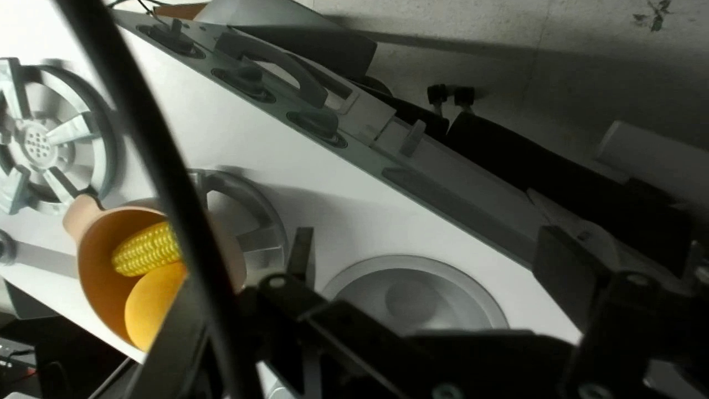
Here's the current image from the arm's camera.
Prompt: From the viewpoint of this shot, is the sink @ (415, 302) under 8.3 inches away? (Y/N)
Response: N

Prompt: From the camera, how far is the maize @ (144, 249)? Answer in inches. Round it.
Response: Its depth is about 11 inches.

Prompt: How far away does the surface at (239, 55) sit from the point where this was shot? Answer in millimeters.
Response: Depth: 410 millimeters.

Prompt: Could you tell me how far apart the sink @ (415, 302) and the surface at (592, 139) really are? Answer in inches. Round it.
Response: About 38 inches.

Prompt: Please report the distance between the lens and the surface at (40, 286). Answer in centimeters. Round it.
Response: 41 centimeters from the camera.

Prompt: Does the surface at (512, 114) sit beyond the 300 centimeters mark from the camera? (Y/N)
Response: N

